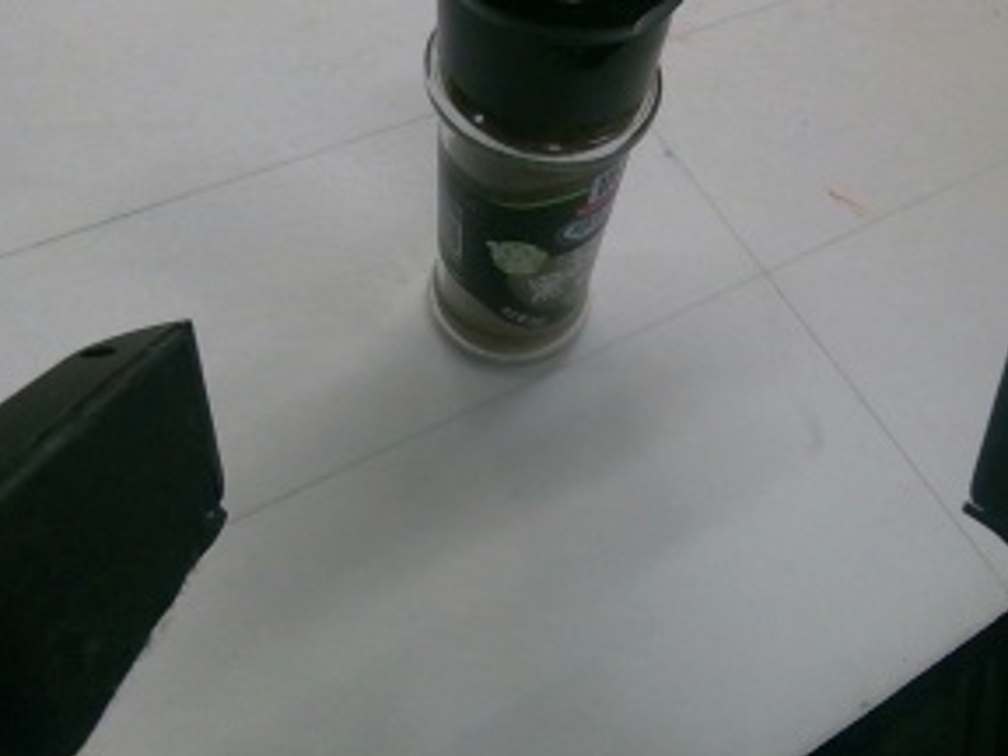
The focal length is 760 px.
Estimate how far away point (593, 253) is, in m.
0.170
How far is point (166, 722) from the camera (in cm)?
15.3
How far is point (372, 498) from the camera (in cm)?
17.7
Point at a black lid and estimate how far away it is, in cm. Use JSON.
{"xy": [547, 61], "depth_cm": 11.2}
